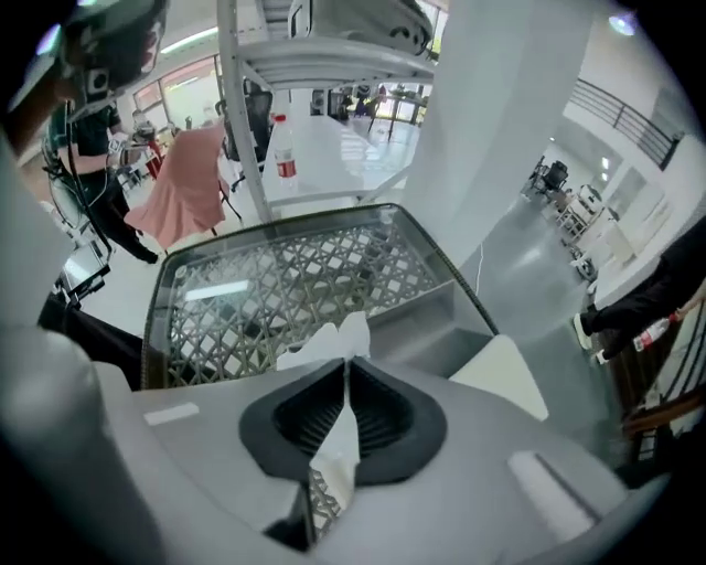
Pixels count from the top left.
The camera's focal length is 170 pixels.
**Tell me the distance between the spot at 247,212 and the spot at 303,160. In centimetres, please. No need to be exact.**
112

**Tell me the distance from the camera to the spot at 339,219. In centimetres, please. No need to be exact.**
39

**Range to the spot at 225,166 in centimetres? No need to be exact.**
164

**How much depth separates the spot at 303,160 from the spot at 247,212 in centimetres? No need to be exact.**
77

**Distance of the spot at 361,167 relative to the spot at 339,219 in centimetres? No need to be exact.**
48

**I want to know how far the spot at 455,244 is from the spot at 225,166. In centimetres, please. No need to be exact.**
270

**How far does the camera sit from the spot at 449,228 in centimetres? No need to be exact.**
40

**More than 30 centimeters between the camera and the spot at 361,167? Reply YES or NO.**
YES.

